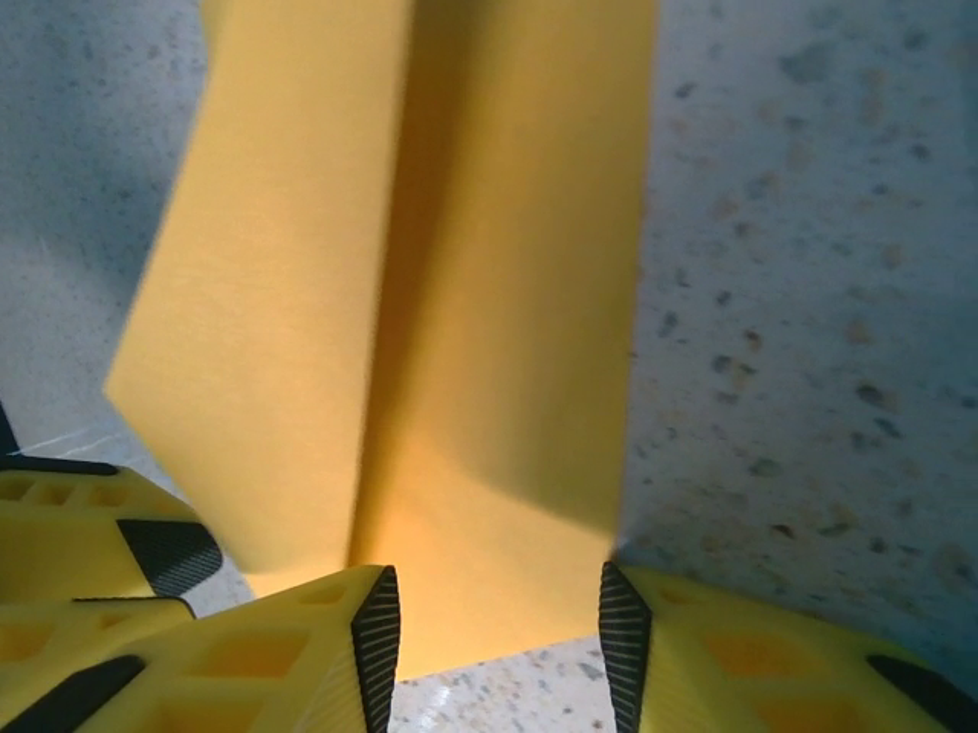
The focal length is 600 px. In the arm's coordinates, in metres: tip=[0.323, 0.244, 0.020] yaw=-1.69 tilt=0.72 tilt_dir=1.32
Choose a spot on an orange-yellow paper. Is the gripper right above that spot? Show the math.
Orange-yellow paper: pixel (486, 481)
Where the gripper would land: (547, 555)
Offset right in the picture ≈ -0.013 m
Offset up in the picture ≈ 0.009 m
Picture right, in the arm's axes = (cos(yaw), sin(yaw)) = (cos(-1.69), sin(-1.69)) = (-0.119, -0.993)
Picture up, in the arm's axes = (-sin(yaw), cos(yaw)) = (0.993, -0.119)
Move = offset right · picture right + offset up · picture up = -0.013 · (-0.119, -0.993) + 0.009 · (0.993, -0.119) = (0.010, 0.012) m
Goal = tip + move = (0.323, 0.244) + (0.010, 0.012) = (0.333, 0.256) m
Length of the move = √(0.010² + 0.012²) = 0.016 m
Lined up (within 0.02 m)? 0.016 < 0.02, so yes
